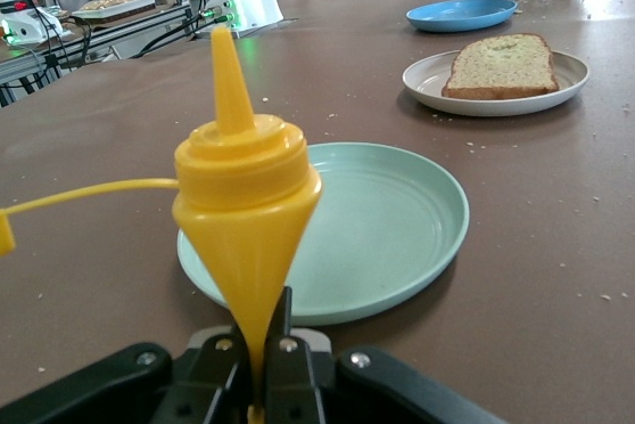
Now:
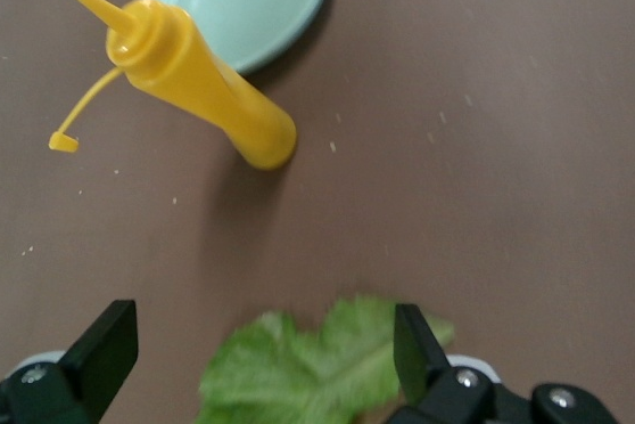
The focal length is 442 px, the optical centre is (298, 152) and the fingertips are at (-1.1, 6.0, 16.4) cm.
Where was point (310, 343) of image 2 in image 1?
out of view
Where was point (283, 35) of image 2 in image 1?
[368, 300]
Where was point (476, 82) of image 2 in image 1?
out of view
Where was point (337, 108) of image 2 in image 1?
out of view
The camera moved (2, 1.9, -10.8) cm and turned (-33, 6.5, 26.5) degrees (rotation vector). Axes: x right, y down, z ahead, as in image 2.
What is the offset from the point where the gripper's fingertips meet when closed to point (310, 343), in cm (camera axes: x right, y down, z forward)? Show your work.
Match in image 1: out of view, so can't triangulate
Estimated depth ≈ 26.5 cm
Right of the camera = (x − centre x) × depth ÷ focal length = (310 − 298) × 26.5 ÷ 442 = 0.7 cm
Down from the camera = (y − centre y) × depth ÷ focal length = (343 − 152) × 26.5 ÷ 442 = 11.5 cm
Offset = (right, down, depth) − fingertips = (0.7, 11.5, 26.5) − (-1.1, 6.0, 16.4) = (1.8, 5.5, 10.1) cm
Between the fingers? no
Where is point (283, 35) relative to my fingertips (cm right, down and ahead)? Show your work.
Match in image 1: (368, 300)
Lens distortion: small
Without the rotation = (368, 300) rotated by (33, -6.5, -26.5) degrees = (316, 12)
Shift in x = 316 − 283 = 33 px
Pixels from centre = 316 − 298 = 18 px
Depth = (focal length × move right − pixels from centre × move ahead) ÷ shift = (442 × 2 − 18 × (-10.8)) ÷ 33 = (884 − (-194.4)) ÷ 33 = 1078.4 ÷ 33 = 32.7 cm
Right of the camera = (x − centre x) × depth ÷ focal length = (283 − 298) × 32.7 ÷ 442 = -1.1 cm
Down from the camera = (y − centre y) × depth ÷ focal length = (35 − 152) × 32.7 ÷ 442 = -8.7 cm
Offset = (right, down, depth) − fingertips = (-1.1, -8.7, 32.7) − (-1.1, 6.0, 16.4) = (0.0, -14.7, 16.3) cm
Between the fingers? no
